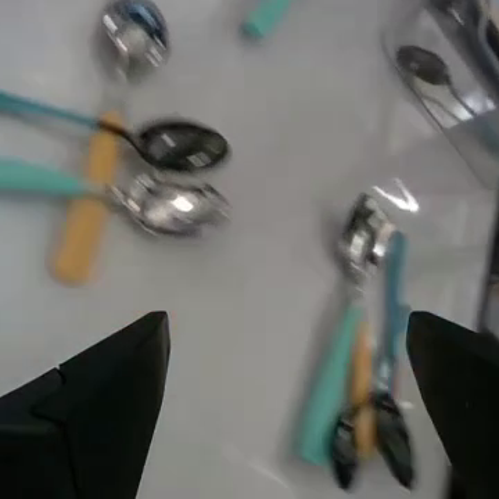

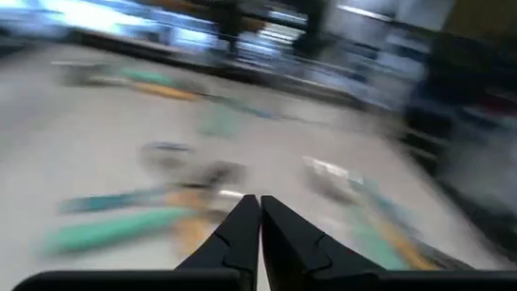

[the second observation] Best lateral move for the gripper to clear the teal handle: right.
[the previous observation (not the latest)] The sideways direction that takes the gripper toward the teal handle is right.
